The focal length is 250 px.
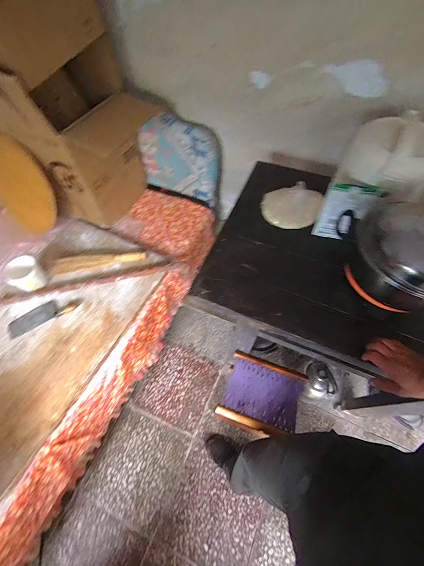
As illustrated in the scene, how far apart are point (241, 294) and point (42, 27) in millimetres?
1041

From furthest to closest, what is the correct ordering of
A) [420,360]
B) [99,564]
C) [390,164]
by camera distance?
[99,564] → [390,164] → [420,360]

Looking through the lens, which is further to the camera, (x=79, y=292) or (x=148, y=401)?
(x=148, y=401)

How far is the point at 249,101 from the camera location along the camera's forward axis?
1.193 meters

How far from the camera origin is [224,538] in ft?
3.583

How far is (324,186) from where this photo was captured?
1.041m

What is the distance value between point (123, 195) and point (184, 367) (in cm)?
105.0

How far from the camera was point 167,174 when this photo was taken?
1449mm

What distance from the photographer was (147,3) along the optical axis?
92.0 cm

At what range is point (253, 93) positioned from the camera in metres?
1.151

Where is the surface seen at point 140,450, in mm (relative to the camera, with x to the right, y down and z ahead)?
(-359, 841, 1257)

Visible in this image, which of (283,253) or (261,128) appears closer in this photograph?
(283,253)

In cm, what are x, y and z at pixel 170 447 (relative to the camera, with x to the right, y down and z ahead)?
(-20.9, 82.8, 126.0)

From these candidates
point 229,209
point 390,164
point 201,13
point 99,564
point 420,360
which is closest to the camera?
point 420,360

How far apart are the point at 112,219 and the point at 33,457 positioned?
108.4 centimetres

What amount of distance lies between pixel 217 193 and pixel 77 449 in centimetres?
144.2

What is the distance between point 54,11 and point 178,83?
1.616ft

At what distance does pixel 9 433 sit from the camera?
2.850ft

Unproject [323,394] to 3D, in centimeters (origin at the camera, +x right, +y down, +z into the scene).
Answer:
(56.5, 56.5, 126.6)

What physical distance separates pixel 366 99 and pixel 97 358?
4.991 feet

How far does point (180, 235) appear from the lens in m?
1.395

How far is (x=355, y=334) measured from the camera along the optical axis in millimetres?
724

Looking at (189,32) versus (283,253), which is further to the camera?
(189,32)
